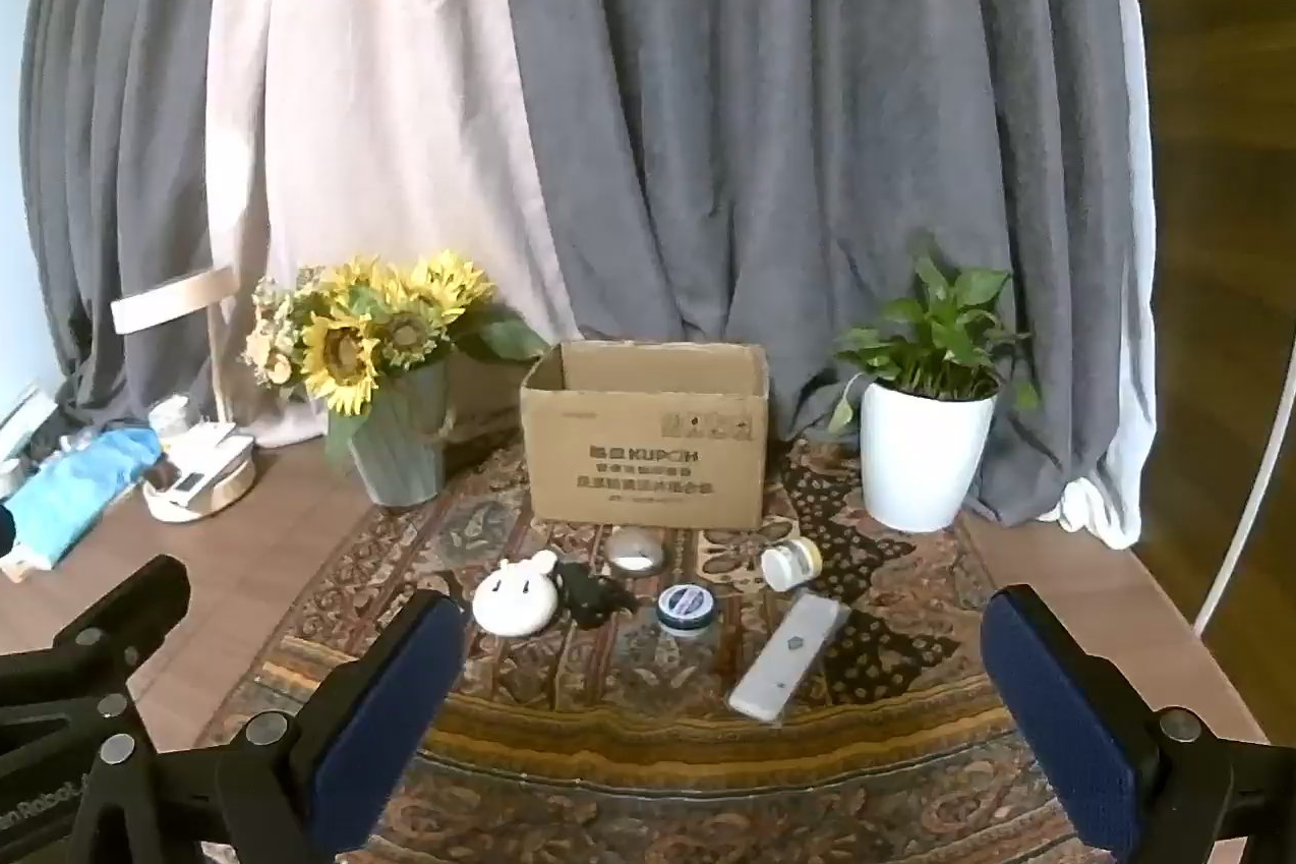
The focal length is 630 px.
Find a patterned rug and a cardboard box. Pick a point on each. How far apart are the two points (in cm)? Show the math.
Patterned rug: at (588, 839), depth: about 29.7 cm
Cardboard box: at (634, 434), depth: about 56.4 cm
Offset in the image plane: about 22.8 cm
Depth offset = 56.4 - 29.7 = 26.7 cm
Distance = sqrt(offset in the image plane^2 + depth offset^2) = sqrt(22.8^2 + 26.7^2) = 35.1 cm
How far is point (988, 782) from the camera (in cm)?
32.8
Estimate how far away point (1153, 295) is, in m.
0.528
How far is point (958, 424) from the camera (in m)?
0.549
